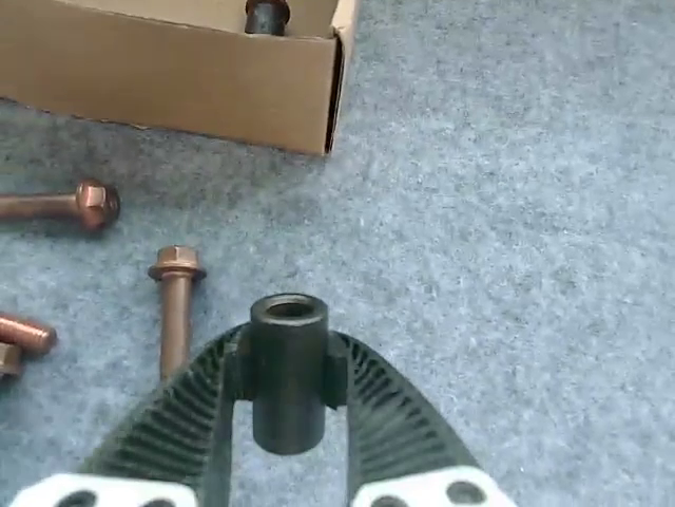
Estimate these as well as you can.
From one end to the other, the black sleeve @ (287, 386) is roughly 3.9 cm.
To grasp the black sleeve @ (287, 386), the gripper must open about 2.0 cm.
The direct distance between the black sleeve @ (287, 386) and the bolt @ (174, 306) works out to 7.2 cm.
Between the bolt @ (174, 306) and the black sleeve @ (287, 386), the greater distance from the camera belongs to the bolt.
